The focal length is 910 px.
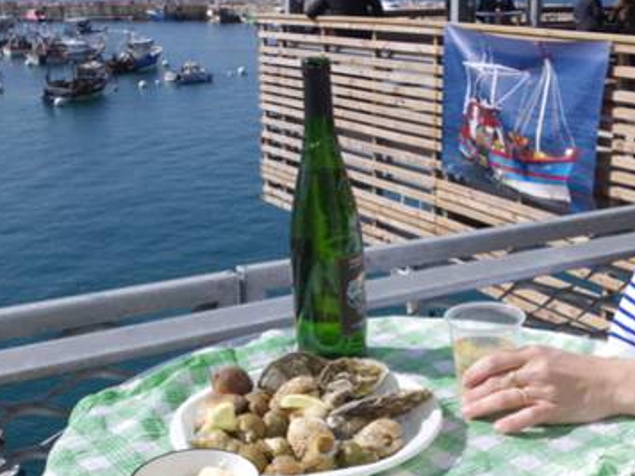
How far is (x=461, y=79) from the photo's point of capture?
10086 mm

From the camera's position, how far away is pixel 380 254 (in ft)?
6.59

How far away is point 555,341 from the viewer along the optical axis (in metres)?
1.60

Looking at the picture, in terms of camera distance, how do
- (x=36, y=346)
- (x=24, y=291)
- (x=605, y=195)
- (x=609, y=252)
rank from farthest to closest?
(x=24, y=291)
(x=605, y=195)
(x=609, y=252)
(x=36, y=346)

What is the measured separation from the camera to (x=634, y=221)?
2.44 metres

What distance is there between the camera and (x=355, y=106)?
1234cm

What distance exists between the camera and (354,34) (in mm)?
12674

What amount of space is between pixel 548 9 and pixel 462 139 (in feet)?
28.1

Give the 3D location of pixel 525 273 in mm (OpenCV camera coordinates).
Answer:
(456, 78, 1983)

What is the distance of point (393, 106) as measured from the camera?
11.6 meters

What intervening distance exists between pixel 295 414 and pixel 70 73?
7586 centimetres

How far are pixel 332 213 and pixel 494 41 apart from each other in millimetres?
8046

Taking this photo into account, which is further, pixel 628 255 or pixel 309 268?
pixel 628 255

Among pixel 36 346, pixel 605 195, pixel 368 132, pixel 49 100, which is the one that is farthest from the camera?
pixel 49 100

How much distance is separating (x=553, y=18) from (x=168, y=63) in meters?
63.2

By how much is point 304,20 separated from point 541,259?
36.5 feet

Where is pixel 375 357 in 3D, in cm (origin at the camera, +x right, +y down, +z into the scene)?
(10, 21, 160)

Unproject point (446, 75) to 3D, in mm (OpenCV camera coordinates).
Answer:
(1462, -1832, 10289)

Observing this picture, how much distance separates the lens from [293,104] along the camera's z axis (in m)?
13.7

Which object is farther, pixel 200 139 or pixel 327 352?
pixel 200 139

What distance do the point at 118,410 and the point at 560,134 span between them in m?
7.91

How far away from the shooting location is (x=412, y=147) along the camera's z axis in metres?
11.8

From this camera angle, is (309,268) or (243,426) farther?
(309,268)
